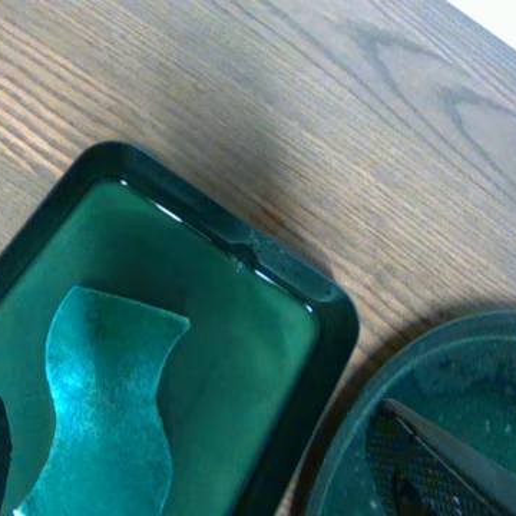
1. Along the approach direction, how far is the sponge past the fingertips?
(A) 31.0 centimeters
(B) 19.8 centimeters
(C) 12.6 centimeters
C
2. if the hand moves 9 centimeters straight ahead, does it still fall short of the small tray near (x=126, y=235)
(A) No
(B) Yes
B
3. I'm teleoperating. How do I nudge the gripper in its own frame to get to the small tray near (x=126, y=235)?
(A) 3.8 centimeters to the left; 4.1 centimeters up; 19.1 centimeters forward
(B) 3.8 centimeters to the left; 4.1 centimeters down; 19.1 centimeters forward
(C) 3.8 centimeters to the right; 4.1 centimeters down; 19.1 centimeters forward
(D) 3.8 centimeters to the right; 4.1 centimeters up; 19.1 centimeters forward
B
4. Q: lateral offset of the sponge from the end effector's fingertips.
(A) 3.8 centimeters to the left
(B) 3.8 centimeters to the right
A
